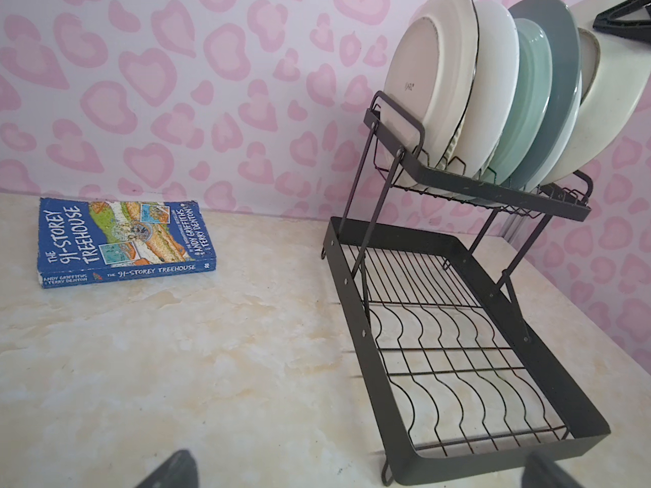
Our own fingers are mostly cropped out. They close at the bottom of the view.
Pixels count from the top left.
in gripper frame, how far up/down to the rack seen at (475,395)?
0.27 metres down
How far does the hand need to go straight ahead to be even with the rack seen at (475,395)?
0.29 metres
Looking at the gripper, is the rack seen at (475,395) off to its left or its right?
right
